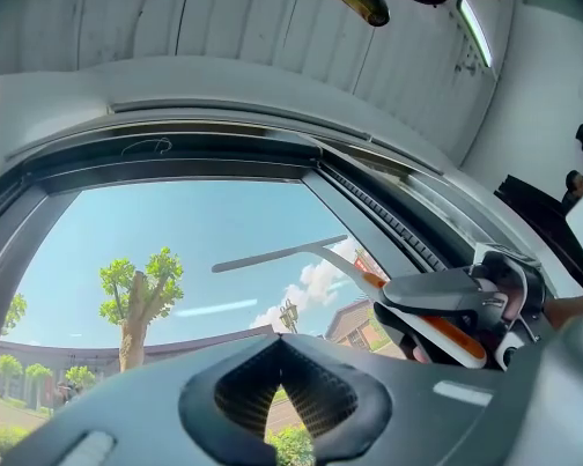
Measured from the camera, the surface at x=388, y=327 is 12.6 cm away.
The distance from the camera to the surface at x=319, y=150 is 48.5 cm.
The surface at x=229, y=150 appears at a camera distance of 36.8 cm.
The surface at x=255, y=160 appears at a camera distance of 39.5 cm.
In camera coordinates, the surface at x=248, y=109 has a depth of 88.5 cm.
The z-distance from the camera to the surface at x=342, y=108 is 118.1 cm.
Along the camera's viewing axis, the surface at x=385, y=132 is 143.8 cm out.
